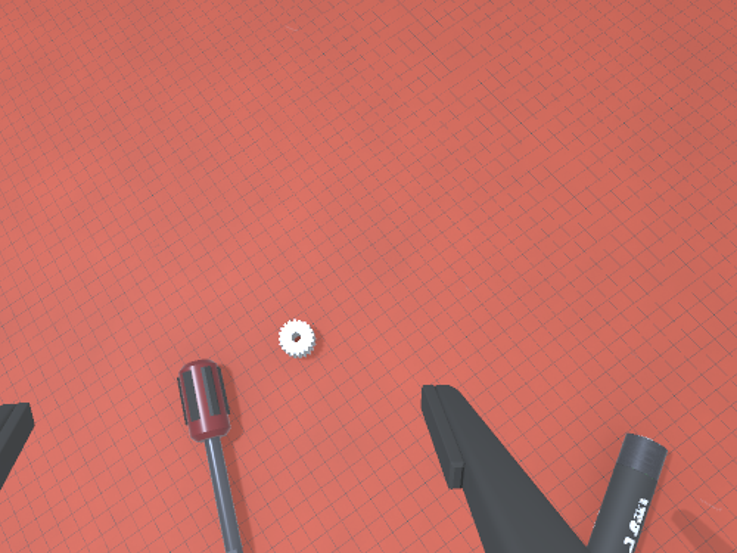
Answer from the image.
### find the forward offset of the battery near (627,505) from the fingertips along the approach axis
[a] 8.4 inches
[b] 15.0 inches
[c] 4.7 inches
c

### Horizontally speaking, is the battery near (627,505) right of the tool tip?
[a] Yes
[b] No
a

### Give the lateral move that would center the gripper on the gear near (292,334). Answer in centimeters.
right by 1.7 centimeters

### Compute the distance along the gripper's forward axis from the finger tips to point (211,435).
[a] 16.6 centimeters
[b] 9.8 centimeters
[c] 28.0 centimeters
a

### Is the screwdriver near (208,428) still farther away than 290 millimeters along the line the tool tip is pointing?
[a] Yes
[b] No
b

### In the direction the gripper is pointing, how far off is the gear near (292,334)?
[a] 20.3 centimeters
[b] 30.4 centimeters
a

